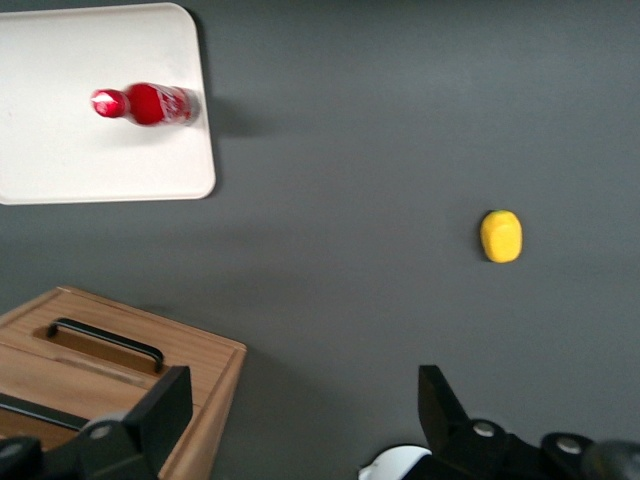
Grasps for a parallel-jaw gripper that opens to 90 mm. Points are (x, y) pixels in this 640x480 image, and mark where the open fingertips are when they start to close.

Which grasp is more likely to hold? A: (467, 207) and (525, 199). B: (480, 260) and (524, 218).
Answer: B

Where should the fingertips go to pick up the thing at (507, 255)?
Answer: [[475, 251], [519, 215]]

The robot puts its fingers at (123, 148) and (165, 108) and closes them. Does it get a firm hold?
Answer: No

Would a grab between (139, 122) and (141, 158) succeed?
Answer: No

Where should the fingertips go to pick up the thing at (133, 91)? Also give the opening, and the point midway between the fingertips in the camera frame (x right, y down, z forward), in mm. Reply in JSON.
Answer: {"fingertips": [[128, 81], [132, 128]], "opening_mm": 48, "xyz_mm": [-208, -145, 410]}

